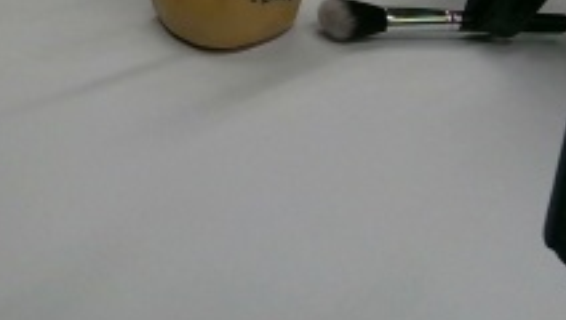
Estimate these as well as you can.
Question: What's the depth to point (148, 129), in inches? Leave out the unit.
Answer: 9.4

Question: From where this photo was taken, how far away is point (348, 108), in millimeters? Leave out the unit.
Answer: 279

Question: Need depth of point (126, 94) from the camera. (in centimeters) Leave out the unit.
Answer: 25.4

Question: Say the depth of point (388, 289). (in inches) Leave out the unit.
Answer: 7.9

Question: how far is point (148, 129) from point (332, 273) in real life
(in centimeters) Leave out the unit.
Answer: 9.6

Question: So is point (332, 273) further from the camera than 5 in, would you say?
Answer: yes

